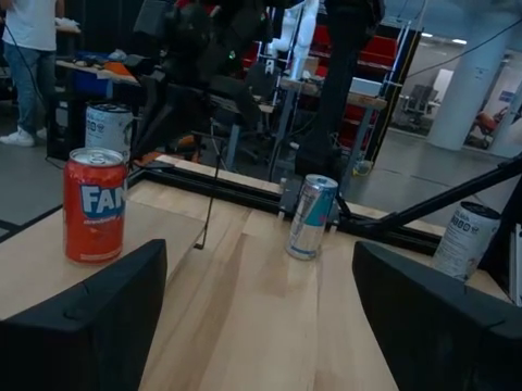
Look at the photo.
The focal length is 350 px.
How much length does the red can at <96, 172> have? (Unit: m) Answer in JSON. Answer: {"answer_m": 0.130}
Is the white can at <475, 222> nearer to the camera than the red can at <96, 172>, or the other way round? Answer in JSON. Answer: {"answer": "red can"}
